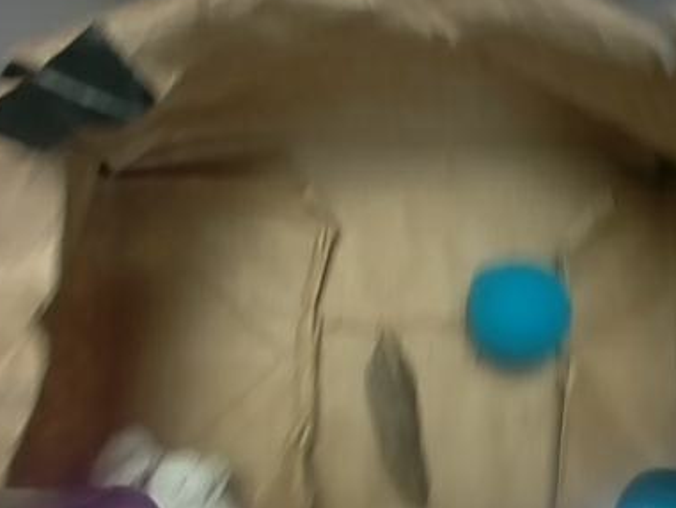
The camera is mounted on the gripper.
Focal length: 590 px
Q1. Pick the farther one: the spot at (13, 277) or the spot at (361, 50). Answer in JSON.
A1. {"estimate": "spot at (361, 50)"}

Q2. Distance from camera to the spot at (236, 377): does it exceed 12 centimeters? Answer in JSON.
A2. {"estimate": true}

Q3. So how far away from us is the spot at (157, 420) in this picture in centimetres? Answer in JSON.
A3. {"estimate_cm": 24}

Q4. Estimate the extra distance from the camera to the spot at (577, 201) compared with the spot at (614, 23). [centimetres] Answer in JSON.
A4. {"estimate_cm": 8}

Q5. How far does the camera sit from the spot at (153, 379) in centimetres? Answer in JSON.
A5. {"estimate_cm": 24}

